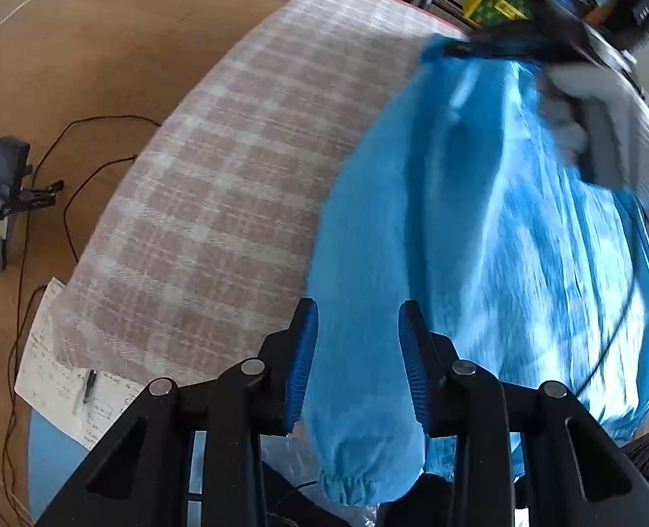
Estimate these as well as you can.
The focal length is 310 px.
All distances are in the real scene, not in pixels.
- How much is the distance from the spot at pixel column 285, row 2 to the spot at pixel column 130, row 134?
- 86.8 centimeters
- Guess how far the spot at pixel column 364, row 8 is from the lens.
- 36.8 centimeters
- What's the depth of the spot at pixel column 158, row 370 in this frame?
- 15.0 centimeters
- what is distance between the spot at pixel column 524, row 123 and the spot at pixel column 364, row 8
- 31.1 centimeters
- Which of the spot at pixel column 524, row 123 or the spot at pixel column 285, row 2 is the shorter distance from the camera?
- the spot at pixel column 524, row 123
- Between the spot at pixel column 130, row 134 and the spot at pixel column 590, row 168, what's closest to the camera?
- the spot at pixel column 590, row 168
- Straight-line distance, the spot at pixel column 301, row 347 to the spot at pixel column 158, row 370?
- 11.2 centimeters
